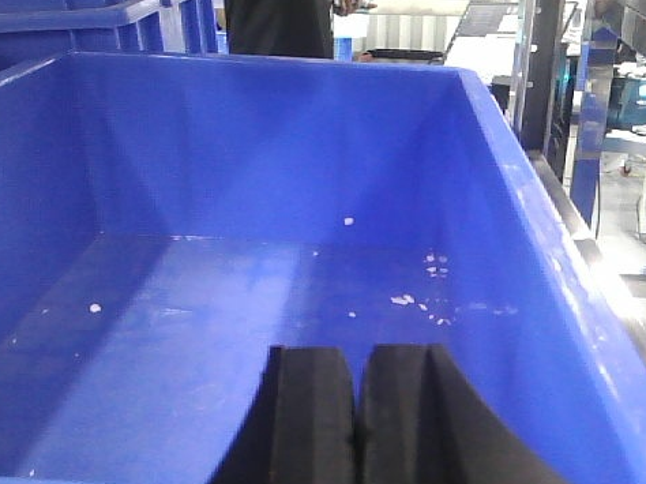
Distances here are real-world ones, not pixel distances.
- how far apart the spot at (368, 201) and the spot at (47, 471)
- It comes to 33.2 centimetres.
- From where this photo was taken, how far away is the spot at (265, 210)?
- I'd say 61.5 centimetres.
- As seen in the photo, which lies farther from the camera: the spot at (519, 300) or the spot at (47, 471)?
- The spot at (47, 471) is farther.
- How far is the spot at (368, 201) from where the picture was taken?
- Its depth is about 60.3 centimetres.
